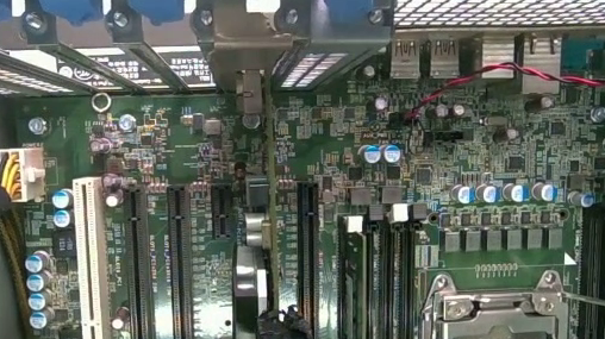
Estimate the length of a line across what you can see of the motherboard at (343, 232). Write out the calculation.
Physical size: about 27.4 cm
Endpoints: (26, 222), (581, 241)
Size in the image = sqrt((581 - 26)^2 + (241 - 222)^2) = 555 px
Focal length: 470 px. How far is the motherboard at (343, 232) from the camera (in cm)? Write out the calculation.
Distance from the camera = focal length * physical size / size in the image = 470 * 27.4 / 555 = 23.2 cm
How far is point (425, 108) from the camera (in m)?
0.22
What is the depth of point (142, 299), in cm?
22.7
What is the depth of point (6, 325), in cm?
21.6
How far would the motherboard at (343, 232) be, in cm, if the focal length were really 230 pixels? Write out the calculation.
Distance from the camera = focal length * physical size / size in the image = 230 * 27.4 / 555 = 11.4 cm
